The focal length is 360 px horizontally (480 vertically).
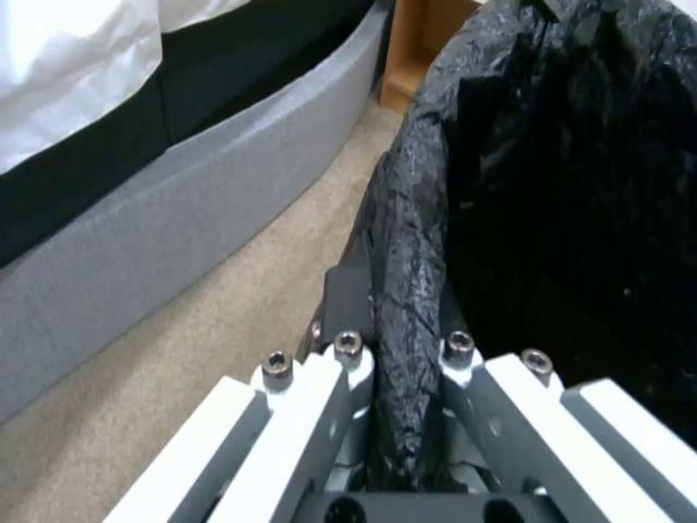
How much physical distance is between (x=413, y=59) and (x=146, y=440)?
1047mm

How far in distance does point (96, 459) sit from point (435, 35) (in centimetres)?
122.6

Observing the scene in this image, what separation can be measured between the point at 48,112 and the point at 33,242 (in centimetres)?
13.9

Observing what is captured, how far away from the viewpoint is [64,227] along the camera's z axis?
403 millimetres

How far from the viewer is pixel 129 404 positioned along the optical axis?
0.488m

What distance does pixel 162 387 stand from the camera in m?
0.509

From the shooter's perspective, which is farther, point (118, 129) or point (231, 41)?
point (231, 41)

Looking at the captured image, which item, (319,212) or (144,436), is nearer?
(144,436)

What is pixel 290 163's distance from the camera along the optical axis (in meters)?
0.703

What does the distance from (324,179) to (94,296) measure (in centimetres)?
49.6

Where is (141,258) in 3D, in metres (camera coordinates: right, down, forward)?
(-0.294, -0.002, 0.502)

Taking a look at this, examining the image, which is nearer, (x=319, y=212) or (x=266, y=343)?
(x=266, y=343)

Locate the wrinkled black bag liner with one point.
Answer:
(407, 240)

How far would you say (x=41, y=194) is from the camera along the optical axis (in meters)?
0.365

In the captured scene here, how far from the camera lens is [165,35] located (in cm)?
42.4

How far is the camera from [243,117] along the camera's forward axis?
59.1 cm

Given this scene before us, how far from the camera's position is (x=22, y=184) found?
1.131ft

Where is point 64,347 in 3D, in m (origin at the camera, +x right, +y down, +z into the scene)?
(-0.375, 0.087, 0.464)
